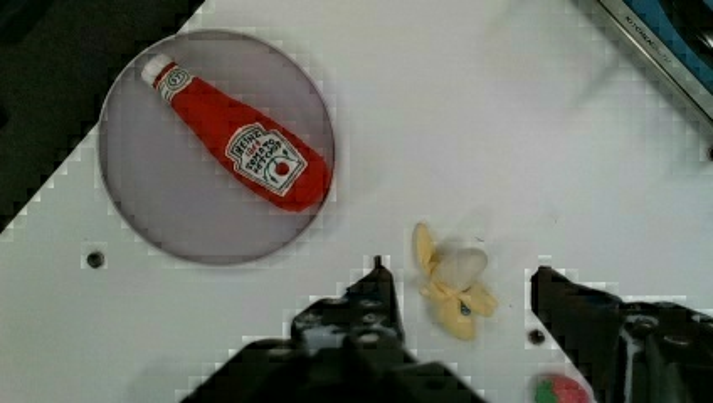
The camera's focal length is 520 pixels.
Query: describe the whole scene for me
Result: a white table is seen from above, with a red heinz ketchup bottle lying on a greyish plate at the upper left. a yellow and pale object sits near the middle, and a small red and green item is partly visible at the bottom edge. black gripper fingers reach in from the bottom, and part of a blue and silver item shows in the top right corner.
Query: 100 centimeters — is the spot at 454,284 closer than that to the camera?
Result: Yes
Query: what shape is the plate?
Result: round, like a circle
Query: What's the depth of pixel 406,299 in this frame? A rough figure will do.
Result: About 56 centimeters
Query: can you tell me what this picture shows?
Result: a robot gripper's view of a white tabletop with a red ketchup bottle on a plate and a small yellow object nearby.
